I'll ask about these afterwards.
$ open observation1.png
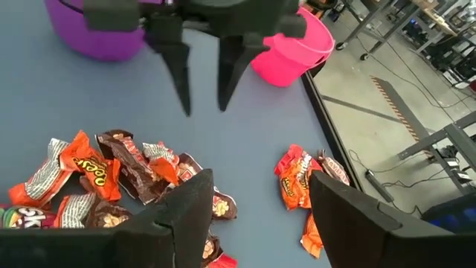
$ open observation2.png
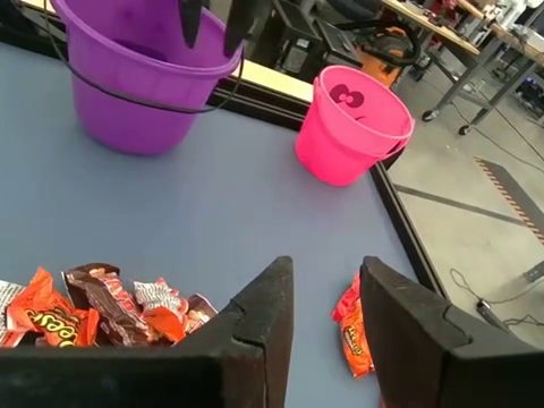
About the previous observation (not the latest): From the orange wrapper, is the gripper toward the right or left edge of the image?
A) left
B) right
B
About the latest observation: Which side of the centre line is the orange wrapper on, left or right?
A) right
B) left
B
